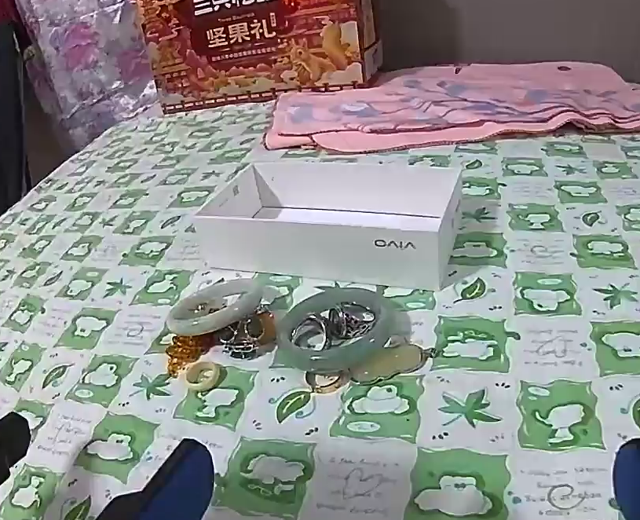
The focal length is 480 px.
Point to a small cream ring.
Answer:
(201, 377)

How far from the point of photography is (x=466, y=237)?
13.77 inches

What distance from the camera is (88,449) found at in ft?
0.803

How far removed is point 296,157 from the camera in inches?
20.64

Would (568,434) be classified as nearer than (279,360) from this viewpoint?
Yes

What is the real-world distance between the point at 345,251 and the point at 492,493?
179 millimetres

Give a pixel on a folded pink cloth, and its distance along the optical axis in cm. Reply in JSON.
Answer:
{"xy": [471, 107], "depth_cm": 55.6}

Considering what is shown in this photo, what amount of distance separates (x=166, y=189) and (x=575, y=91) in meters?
0.568

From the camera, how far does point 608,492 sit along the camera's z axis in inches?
6.61

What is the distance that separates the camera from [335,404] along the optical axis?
0.248 meters

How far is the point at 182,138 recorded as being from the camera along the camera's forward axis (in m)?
0.672

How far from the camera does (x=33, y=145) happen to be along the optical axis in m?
1.089

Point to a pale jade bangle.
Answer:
(216, 307)

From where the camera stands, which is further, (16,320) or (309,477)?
(16,320)

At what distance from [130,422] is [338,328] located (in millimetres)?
138

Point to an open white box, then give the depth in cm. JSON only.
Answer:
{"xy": [330, 247], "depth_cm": 31.8}

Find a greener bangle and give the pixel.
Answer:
(341, 331)

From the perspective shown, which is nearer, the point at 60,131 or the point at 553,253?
the point at 553,253

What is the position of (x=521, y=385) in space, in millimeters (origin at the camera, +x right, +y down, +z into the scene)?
(104, 65, 231)

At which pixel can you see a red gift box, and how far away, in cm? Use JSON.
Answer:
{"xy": [258, 16], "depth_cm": 69.1}

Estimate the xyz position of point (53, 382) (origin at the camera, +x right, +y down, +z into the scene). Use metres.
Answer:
(-0.193, 0.079, 0.299)

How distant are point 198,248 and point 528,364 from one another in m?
0.280

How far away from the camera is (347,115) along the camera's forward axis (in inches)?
23.01
